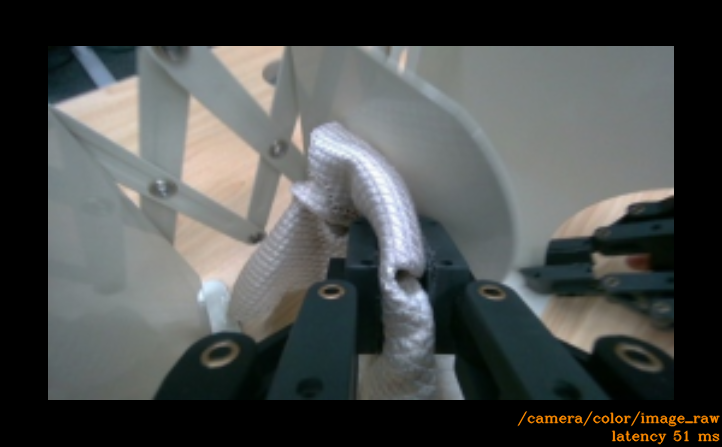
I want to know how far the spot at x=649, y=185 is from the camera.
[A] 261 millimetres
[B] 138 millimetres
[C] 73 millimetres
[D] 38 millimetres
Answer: B
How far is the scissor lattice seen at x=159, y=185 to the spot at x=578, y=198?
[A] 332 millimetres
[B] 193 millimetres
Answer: B
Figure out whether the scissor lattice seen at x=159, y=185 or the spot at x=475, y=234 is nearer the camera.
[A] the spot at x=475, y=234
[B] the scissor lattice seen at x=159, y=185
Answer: A
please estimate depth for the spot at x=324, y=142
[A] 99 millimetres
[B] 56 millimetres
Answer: A
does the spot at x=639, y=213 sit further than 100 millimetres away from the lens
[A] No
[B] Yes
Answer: B
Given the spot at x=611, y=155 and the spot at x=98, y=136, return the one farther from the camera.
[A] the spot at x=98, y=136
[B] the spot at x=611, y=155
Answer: B
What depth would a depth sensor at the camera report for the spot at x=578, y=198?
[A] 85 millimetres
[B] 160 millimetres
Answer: B
